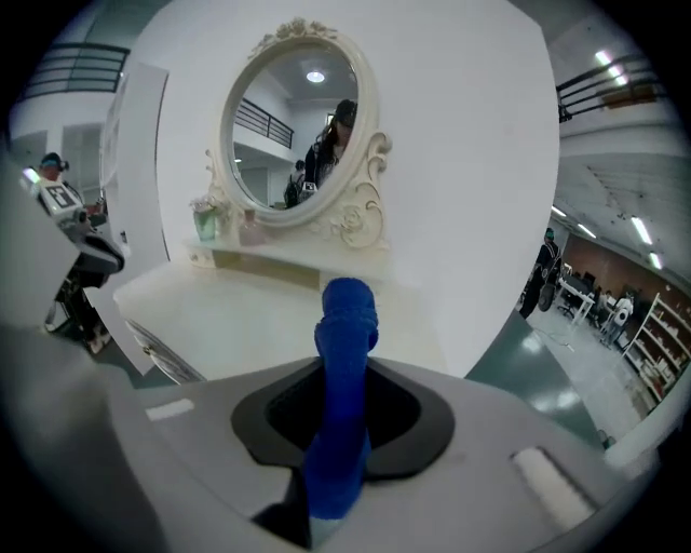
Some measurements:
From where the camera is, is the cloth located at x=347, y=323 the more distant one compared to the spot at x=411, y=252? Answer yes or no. no
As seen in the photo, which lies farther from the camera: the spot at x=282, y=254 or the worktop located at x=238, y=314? the spot at x=282, y=254
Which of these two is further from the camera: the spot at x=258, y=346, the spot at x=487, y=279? the spot at x=487, y=279
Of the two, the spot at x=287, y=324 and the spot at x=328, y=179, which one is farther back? the spot at x=328, y=179
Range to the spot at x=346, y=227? approx. 0.432 m
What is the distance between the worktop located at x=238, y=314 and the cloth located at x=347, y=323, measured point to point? approx. 0.333 m
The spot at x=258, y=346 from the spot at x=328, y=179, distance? approx. 0.421 m
